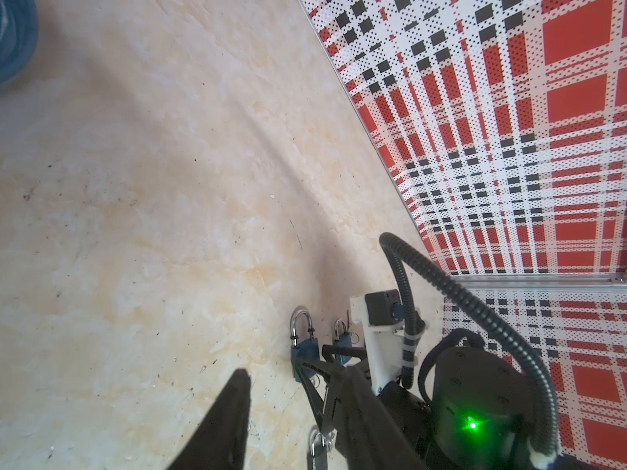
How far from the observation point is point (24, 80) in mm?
169

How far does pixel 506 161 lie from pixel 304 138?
49.8cm

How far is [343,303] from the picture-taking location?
1.487ft

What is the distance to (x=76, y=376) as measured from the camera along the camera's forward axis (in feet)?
0.579

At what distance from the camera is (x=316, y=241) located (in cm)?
41.4

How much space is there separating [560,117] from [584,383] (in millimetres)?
624

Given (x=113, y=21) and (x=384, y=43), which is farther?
(x=384, y=43)

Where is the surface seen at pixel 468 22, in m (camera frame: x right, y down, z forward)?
(0.256, -0.331, 0.456)

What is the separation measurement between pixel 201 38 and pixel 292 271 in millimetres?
281

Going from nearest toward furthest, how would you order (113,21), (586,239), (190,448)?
1. (190,448)
2. (113,21)
3. (586,239)

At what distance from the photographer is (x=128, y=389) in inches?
7.90

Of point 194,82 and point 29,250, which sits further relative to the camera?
point 194,82

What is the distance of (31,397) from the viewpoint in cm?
15.9

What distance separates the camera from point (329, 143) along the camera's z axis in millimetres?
472

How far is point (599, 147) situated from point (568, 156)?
43mm

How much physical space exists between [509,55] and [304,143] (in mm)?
385

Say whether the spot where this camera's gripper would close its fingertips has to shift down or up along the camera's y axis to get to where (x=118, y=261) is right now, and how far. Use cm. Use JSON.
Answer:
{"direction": "up", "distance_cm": 3.0}

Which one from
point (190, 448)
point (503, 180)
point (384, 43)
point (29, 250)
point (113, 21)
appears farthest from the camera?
point (503, 180)

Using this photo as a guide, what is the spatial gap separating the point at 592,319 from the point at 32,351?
1130mm

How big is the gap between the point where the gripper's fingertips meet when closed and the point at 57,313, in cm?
18.8

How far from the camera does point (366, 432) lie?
0.068 meters

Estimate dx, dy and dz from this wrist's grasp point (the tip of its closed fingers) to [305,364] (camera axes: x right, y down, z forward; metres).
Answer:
(-0.003, 0.095, 0.225)

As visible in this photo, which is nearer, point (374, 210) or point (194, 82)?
point (194, 82)

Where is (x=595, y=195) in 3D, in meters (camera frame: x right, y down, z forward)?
(0.614, -0.082, 0.624)

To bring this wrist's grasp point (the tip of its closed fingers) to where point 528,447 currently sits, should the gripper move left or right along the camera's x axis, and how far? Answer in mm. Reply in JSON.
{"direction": "right", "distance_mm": 137}

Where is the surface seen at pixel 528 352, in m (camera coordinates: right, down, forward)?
(0.110, 0.057, 0.146)

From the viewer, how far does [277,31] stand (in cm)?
39.1
